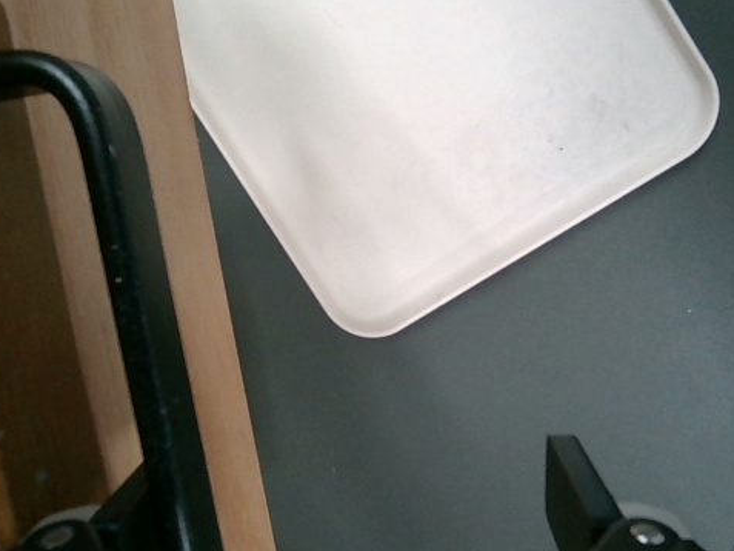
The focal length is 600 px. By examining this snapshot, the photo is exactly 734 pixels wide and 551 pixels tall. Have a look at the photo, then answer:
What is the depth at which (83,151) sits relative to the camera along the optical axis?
115mm

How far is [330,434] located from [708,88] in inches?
12.80

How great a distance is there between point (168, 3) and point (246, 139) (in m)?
0.159

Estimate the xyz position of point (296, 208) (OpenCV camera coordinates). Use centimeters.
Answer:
(-4.5, -4.4, 38.7)

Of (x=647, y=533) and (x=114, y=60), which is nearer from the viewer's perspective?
(x=647, y=533)

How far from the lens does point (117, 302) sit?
0.115m

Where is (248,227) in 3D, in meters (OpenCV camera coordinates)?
(-0.078, -0.033, 0.398)

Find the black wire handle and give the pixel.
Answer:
[136, 307]

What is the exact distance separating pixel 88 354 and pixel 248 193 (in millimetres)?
251

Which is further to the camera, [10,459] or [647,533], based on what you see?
[10,459]

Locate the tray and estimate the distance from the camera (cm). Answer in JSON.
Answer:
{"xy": [427, 76], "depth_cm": 35.4}

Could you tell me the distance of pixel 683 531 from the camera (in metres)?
0.384

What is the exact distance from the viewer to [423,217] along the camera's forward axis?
0.373 metres

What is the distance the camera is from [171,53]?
0.724ft

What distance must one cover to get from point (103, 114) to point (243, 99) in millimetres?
277

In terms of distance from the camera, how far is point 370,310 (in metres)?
0.392

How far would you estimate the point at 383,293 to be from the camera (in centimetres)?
38.8

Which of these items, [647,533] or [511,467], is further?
[511,467]

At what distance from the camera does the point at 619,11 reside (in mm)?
326
